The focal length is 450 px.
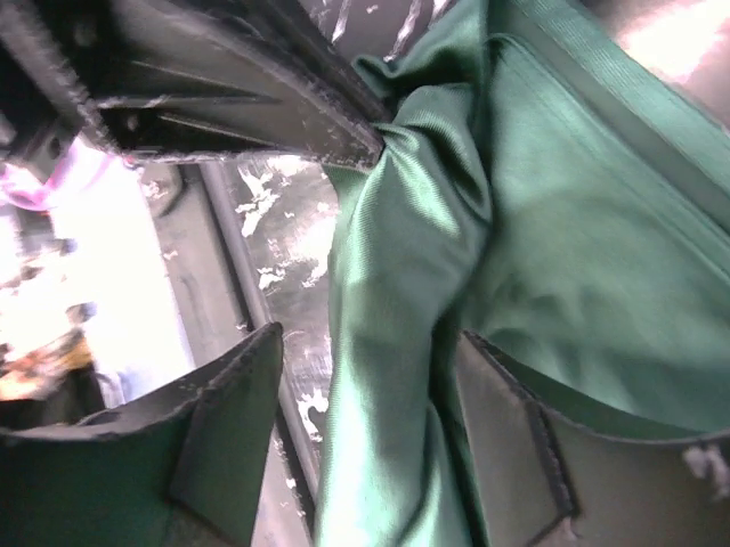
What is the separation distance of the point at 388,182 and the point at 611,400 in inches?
3.70

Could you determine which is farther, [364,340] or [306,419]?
[306,419]

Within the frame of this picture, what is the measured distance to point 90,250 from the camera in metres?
0.587

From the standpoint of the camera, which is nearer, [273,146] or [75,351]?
[273,146]

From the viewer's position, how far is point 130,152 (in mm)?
131

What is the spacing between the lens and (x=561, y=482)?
65mm

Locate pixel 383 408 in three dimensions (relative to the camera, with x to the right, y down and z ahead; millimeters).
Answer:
(5, 46, 157)

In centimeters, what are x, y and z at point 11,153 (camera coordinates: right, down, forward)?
(-9.5, -3.3, 11.7)

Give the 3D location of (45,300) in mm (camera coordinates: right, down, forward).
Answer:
(-649, 44, 883)

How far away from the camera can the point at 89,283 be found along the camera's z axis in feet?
2.069

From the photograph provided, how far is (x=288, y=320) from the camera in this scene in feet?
0.857

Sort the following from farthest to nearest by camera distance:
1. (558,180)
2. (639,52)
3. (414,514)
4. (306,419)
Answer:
(306,419), (414,514), (558,180), (639,52)

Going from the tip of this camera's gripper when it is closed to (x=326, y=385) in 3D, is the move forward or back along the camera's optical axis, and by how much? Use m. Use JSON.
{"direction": "forward", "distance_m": 0.097}

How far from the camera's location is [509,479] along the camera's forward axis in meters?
0.091

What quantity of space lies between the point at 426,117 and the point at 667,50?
62mm

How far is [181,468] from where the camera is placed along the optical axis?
73mm

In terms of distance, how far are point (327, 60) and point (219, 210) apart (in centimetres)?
19.8

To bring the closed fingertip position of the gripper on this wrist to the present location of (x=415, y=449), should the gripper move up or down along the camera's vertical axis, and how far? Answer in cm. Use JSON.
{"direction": "down", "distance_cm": 4.5}

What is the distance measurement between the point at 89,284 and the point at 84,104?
2.039ft

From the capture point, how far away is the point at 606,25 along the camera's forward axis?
0.114 metres

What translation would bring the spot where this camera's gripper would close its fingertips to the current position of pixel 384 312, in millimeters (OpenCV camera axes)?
(7, -8, -2)

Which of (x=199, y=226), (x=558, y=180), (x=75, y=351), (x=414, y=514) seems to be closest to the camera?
(x=558, y=180)

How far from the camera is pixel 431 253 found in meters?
0.146

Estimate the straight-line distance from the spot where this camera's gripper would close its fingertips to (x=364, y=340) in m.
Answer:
0.001

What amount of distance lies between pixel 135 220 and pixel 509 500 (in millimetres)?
425

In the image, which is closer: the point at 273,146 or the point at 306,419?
the point at 273,146

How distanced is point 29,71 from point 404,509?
0.581 ft
